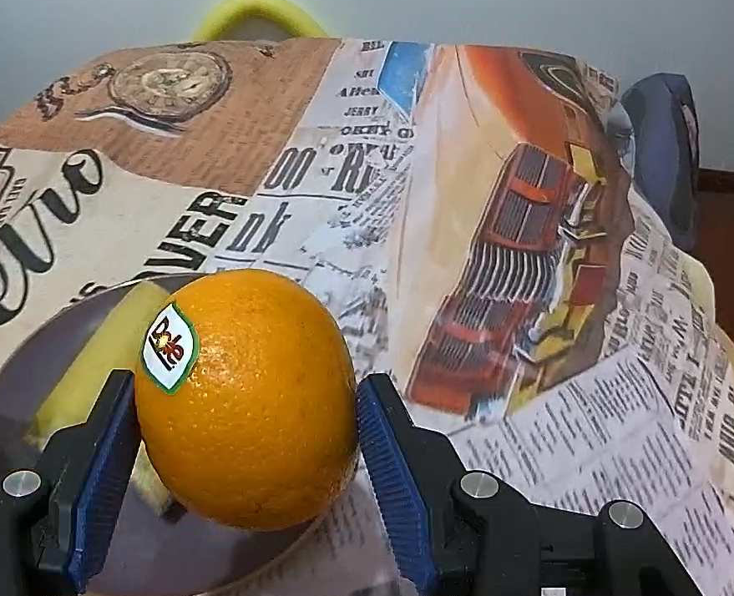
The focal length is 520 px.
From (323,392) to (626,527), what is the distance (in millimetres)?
64

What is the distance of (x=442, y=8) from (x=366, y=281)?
3.570ft

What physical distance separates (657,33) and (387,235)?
4.311 feet

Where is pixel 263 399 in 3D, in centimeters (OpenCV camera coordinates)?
(-1.9, 1.9, 9.4)

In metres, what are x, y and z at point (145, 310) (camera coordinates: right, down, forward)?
(-0.115, 0.008, 0.253)

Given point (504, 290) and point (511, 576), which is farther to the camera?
point (504, 290)

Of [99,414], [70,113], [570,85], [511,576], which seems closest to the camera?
[511,576]

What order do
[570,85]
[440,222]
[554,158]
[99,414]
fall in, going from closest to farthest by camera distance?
[99,414] < [440,222] < [554,158] < [570,85]

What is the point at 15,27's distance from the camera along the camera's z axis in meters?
1.066

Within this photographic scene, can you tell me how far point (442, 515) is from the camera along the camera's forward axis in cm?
7.8

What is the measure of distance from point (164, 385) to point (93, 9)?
1414 millimetres

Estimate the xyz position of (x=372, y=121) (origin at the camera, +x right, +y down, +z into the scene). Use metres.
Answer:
(0.008, -0.154, 0.439)

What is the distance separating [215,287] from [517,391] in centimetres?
19.9

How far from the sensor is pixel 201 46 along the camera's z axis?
1.773 feet

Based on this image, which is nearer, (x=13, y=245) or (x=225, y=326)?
(x=225, y=326)

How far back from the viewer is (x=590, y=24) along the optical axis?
113.3cm

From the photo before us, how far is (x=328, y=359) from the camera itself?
0.107 meters

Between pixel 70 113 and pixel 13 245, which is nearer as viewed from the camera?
pixel 13 245

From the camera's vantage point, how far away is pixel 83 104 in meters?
0.442

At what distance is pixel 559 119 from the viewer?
1.429 feet

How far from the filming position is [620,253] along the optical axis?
0.350 meters

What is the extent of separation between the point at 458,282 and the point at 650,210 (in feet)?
0.732

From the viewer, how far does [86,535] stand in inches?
2.58
